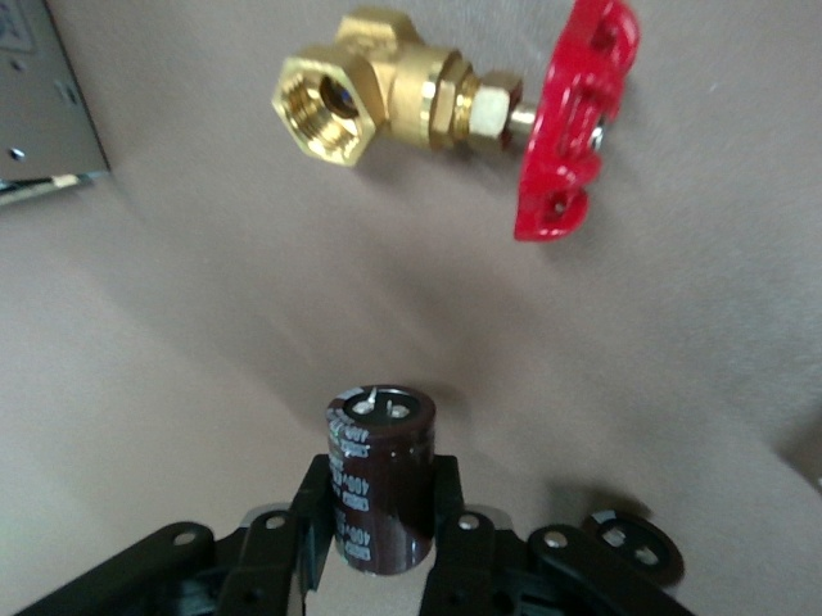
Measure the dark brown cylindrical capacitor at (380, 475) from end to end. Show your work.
True size ~ 5.1 cm
Opposite edges: (380, 385), (380, 574)
Size in the image = 574 - 385 = 189 px
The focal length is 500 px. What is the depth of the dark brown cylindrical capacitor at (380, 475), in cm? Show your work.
Distance = focal length * true size / size in the image = 500 * 5.1 / 189 = 13.5 cm
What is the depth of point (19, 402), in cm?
22.0
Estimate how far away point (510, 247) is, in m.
0.146
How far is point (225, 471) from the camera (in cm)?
20.3
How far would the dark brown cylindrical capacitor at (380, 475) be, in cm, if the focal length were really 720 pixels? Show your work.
Distance = focal length * true size / size in the image = 720 * 5.1 / 189 = 19.4 cm
